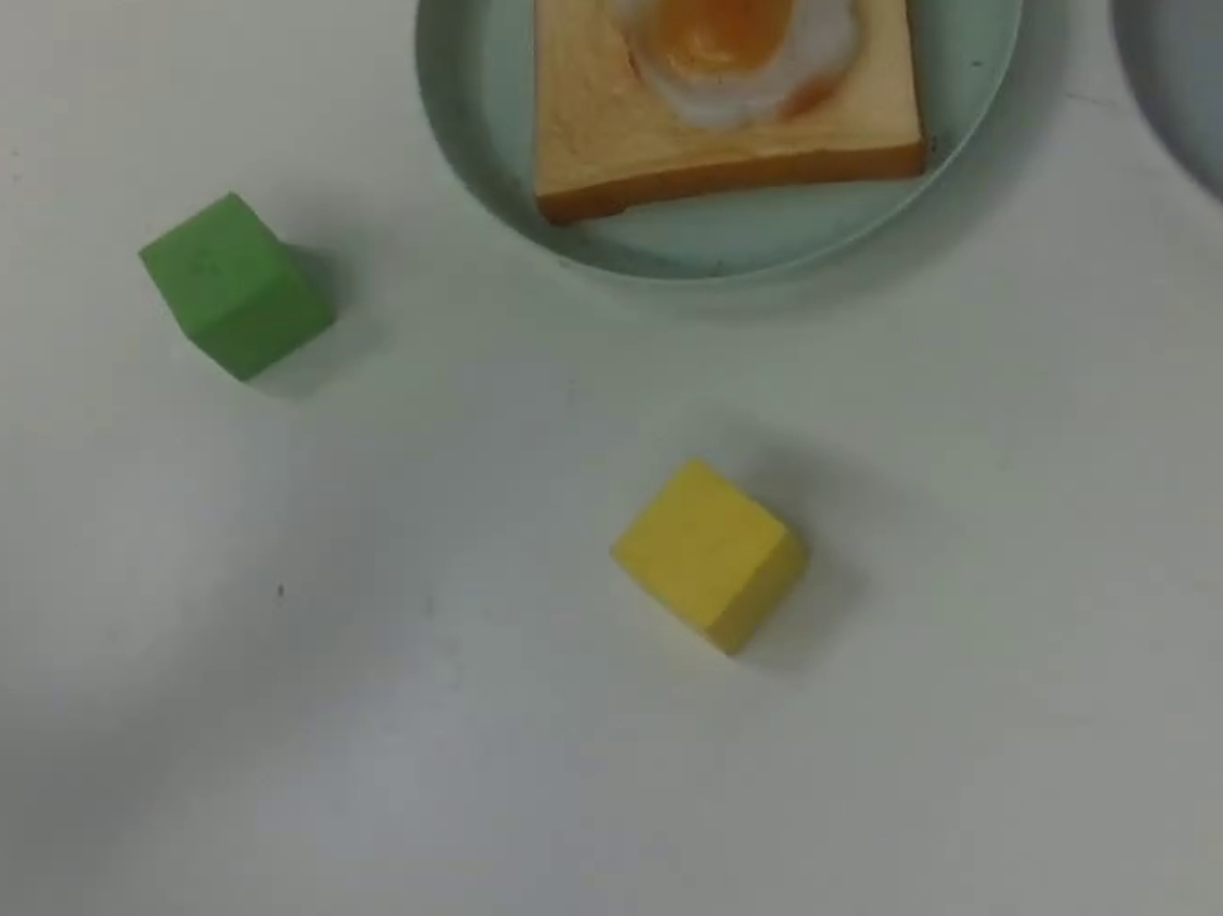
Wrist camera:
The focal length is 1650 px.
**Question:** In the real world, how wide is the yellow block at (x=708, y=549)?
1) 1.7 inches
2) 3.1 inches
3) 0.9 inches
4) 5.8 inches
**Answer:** 1)

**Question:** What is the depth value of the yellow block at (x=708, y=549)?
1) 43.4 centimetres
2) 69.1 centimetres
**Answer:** 1)

